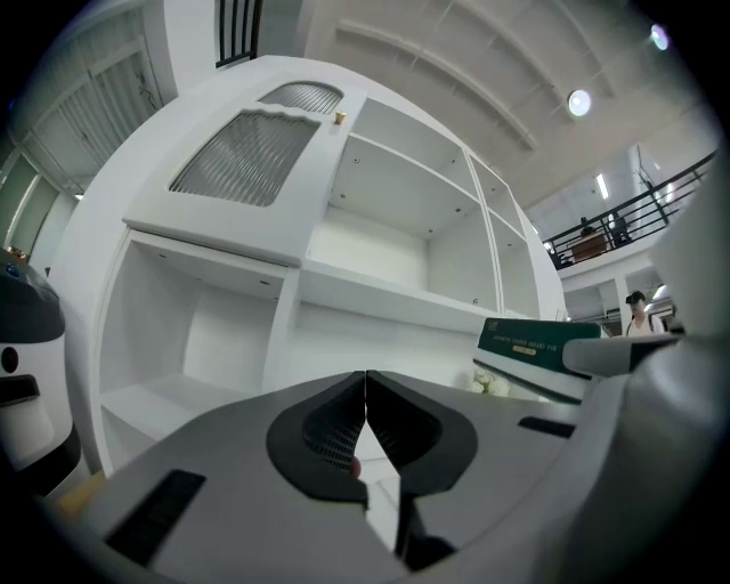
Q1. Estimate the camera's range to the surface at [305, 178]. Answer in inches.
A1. 8.3

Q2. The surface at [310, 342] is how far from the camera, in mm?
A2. 399

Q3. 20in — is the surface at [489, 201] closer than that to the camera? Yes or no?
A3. No.

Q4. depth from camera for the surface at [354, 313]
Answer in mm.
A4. 454

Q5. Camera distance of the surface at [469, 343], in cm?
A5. 58.1

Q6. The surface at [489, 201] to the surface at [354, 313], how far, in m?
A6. 0.814

